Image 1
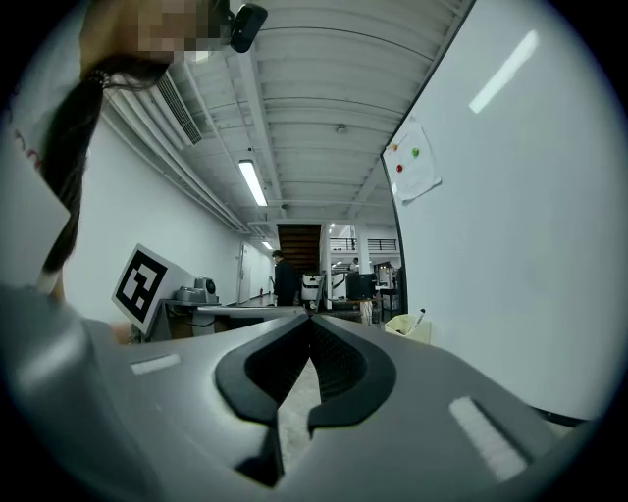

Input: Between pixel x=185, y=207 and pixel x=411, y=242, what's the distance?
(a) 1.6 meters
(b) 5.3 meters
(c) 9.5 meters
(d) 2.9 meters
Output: d
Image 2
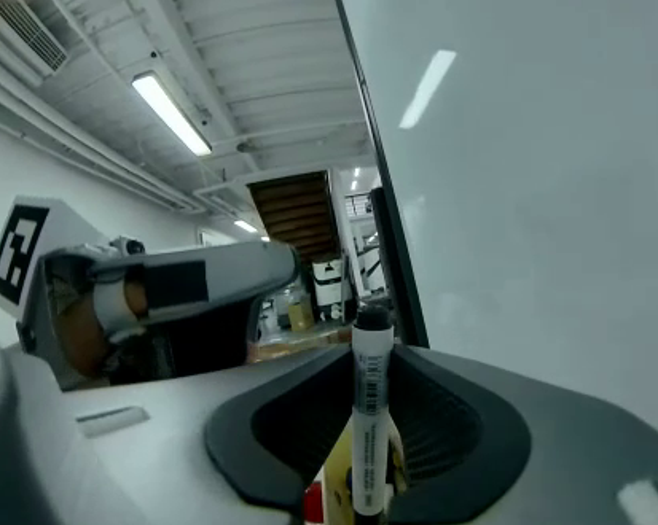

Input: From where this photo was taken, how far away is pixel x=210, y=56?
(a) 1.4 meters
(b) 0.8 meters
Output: a
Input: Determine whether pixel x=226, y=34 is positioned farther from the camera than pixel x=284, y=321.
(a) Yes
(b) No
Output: b
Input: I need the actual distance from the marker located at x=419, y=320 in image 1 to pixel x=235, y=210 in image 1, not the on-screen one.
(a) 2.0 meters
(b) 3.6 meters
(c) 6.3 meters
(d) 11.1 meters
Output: b
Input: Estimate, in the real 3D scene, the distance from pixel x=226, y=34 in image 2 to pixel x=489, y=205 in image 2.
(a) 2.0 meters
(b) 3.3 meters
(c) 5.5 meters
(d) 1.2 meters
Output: a
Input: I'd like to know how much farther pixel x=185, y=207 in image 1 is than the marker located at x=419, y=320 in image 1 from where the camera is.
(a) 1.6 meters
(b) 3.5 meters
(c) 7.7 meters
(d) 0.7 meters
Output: a
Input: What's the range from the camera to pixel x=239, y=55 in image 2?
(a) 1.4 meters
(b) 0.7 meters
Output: a
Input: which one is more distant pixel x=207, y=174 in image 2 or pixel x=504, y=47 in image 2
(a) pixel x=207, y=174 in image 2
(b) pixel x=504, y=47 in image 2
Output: a
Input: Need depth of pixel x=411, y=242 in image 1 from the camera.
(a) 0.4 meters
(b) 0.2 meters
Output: a
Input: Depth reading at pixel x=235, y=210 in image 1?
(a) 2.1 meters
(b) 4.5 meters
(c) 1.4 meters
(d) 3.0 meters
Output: d
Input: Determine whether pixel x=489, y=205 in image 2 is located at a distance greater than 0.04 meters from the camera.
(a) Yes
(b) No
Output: a
